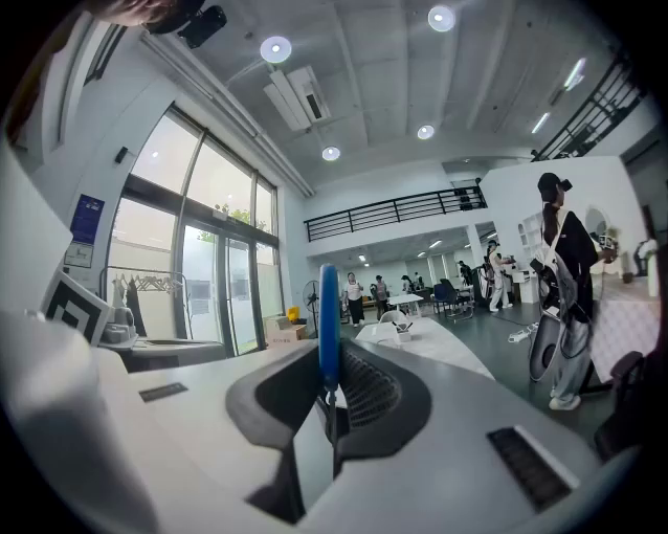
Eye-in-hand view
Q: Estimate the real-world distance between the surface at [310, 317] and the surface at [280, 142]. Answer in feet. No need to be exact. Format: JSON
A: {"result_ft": 17}
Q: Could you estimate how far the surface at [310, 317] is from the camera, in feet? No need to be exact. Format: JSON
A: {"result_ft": 13}
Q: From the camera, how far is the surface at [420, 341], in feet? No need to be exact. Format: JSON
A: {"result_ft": 3}
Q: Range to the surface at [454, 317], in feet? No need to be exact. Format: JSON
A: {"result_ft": 10}
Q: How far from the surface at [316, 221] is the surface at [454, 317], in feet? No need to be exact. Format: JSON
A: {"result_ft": 16}
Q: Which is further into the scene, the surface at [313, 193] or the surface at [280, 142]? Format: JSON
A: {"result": "surface at [313, 193]"}
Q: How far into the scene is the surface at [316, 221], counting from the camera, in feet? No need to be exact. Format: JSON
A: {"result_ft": 17}
